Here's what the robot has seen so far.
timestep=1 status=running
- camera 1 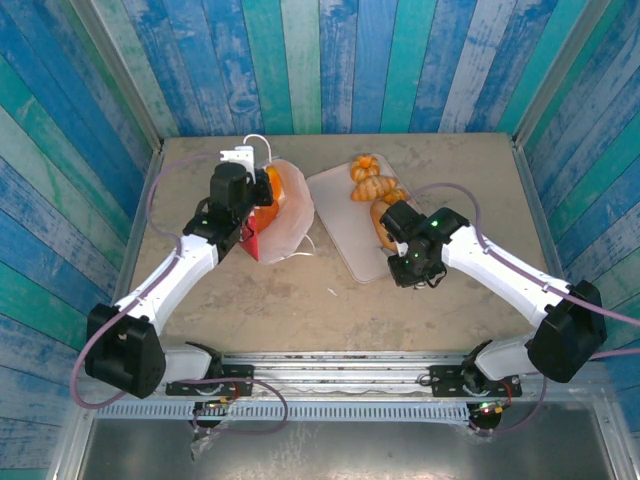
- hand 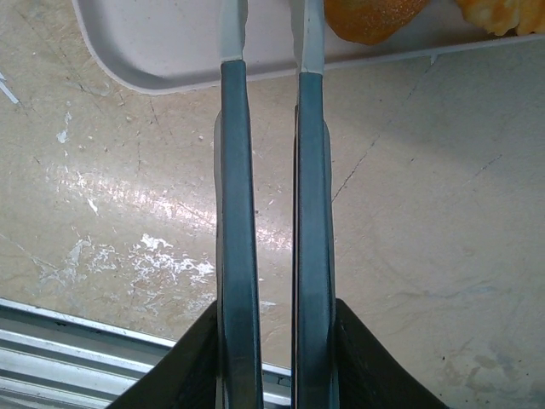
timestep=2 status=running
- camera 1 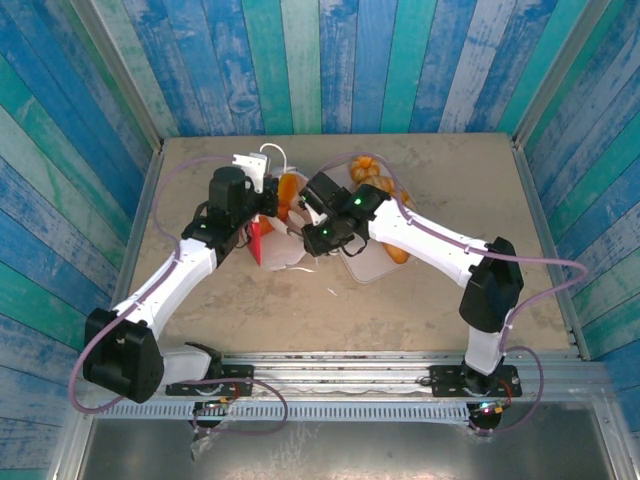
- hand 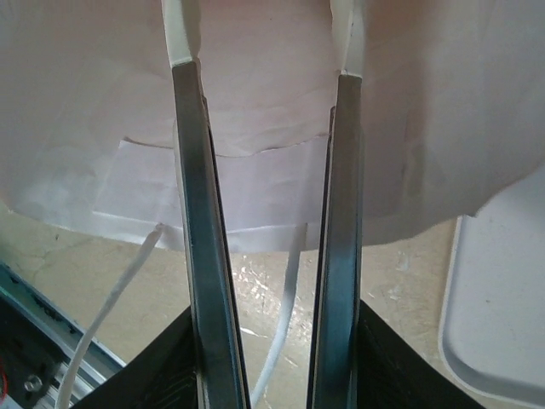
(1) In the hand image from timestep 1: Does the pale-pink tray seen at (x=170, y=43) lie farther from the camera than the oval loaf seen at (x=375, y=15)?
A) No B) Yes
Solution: B
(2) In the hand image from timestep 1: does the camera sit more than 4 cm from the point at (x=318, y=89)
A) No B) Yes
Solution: B
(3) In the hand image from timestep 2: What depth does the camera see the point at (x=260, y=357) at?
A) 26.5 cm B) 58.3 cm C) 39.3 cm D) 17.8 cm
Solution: A
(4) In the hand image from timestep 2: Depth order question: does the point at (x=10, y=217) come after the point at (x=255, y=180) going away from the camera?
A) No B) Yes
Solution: B
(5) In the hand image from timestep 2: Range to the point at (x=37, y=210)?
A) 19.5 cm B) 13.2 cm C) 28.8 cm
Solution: C
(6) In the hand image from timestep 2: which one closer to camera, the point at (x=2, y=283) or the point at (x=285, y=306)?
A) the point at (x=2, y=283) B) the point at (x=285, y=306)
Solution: B
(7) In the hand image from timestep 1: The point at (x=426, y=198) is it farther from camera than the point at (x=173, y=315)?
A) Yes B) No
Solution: B
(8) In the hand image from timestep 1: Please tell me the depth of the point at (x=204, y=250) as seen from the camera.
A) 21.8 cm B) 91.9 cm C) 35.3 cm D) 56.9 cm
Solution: A
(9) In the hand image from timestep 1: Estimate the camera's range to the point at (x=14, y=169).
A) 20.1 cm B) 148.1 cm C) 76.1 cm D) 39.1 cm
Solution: A
